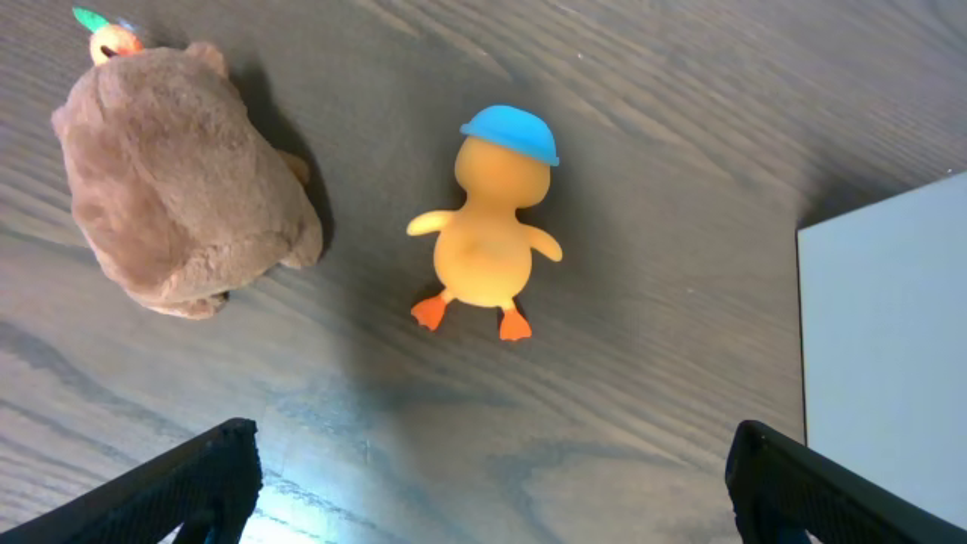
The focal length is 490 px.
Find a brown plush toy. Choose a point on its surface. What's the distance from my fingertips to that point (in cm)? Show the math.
Where the fingertips would meet: at (481, 447), depth ≈ 9.5 cm
Brown plush toy: at (174, 174), depth ≈ 17.3 cm
Forward = object depth - fingertip depth = 17.3 - 9.5 = 7.8 cm
Right of the fingertips ≈ -11.0 cm
Down from the fingertips ≈ -6.9 cm
Distance = sqrt(forward^2 + right^2 + down^2) = sqrt(7.8^2 + (-11.0)^2 + (-6.9)^2) = 15.1 cm
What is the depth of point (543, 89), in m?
0.306
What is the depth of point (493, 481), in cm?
25.1
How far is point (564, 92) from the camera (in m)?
0.309
